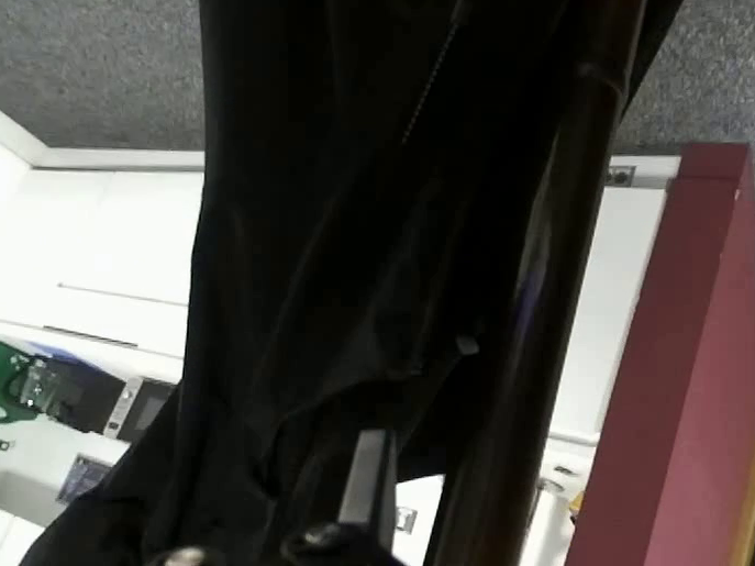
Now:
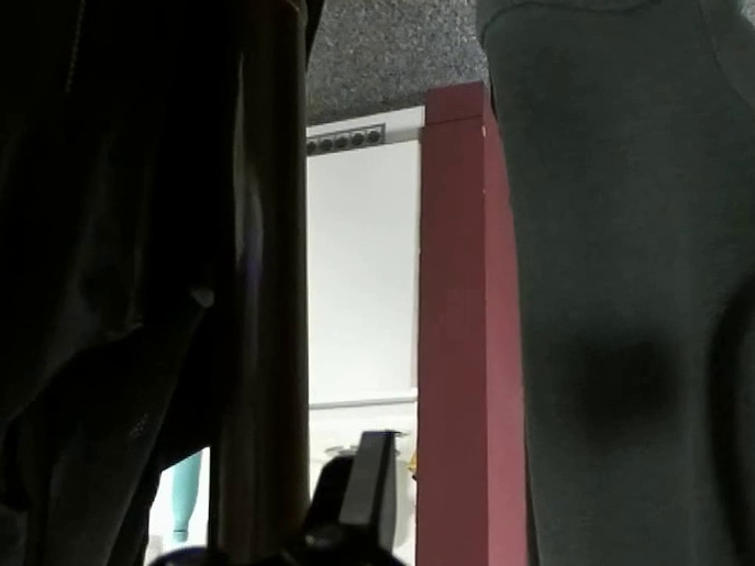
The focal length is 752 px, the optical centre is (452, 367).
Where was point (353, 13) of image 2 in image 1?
hidden
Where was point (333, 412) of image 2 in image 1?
hidden
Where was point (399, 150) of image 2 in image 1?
[644, 195]
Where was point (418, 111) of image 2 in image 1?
[673, 161]
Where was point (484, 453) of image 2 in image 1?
[653, 519]
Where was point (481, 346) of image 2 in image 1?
[678, 411]
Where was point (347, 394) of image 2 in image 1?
hidden
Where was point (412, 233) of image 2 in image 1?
[636, 280]
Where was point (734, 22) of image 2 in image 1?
out of view
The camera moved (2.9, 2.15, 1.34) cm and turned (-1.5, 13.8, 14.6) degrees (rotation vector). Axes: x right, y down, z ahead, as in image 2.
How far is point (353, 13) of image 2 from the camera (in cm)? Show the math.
In image 1: hidden, so can't triangulate
Depth ≈ 178.7 cm
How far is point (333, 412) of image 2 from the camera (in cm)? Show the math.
In image 1: hidden, so can't triangulate
Depth ≈ 189.8 cm
